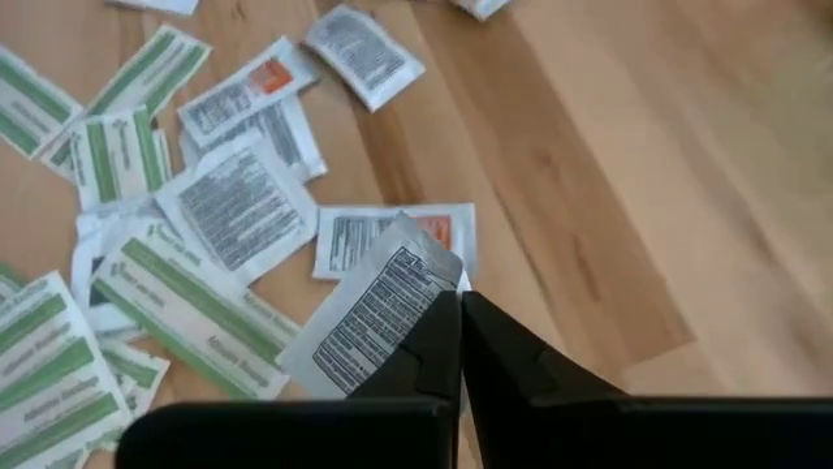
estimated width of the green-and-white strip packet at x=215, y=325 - 1.3 inches.
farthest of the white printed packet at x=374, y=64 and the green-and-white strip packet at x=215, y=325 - The white printed packet.
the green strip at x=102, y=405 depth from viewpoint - 6.0 inches.
